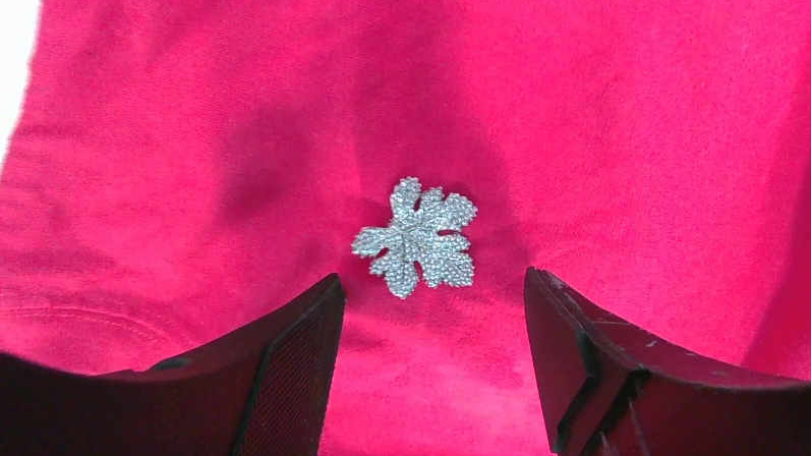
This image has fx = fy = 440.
<question>How far off are the gripper fingertips from the garment at (633, 111)? Reply in plain English.</question>
<answer>The garment at (633, 111) is located 0.084 metres from the end effector's fingertips.</answer>
